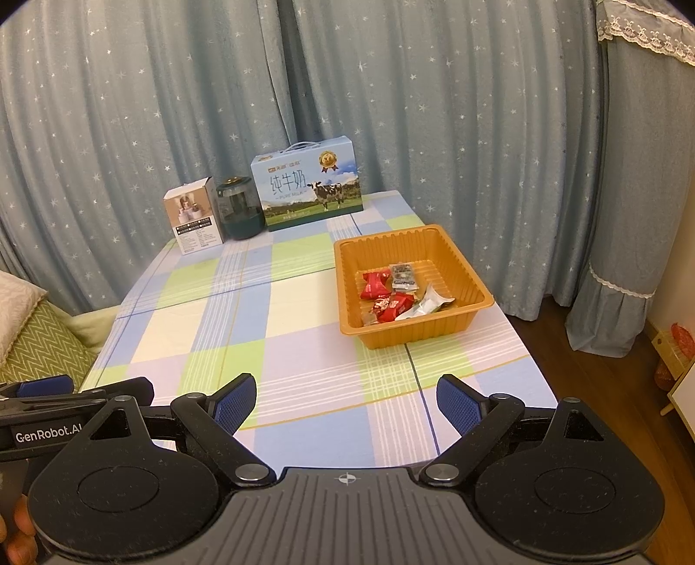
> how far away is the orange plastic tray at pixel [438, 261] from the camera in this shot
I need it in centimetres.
61.0 centimetres
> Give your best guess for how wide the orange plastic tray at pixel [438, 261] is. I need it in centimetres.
21.5 centimetres
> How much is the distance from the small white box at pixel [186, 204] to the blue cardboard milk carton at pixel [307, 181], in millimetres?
344 millimetres
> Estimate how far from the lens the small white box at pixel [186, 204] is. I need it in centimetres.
79.7 centimetres
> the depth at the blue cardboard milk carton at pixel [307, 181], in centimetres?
82.5 centimetres
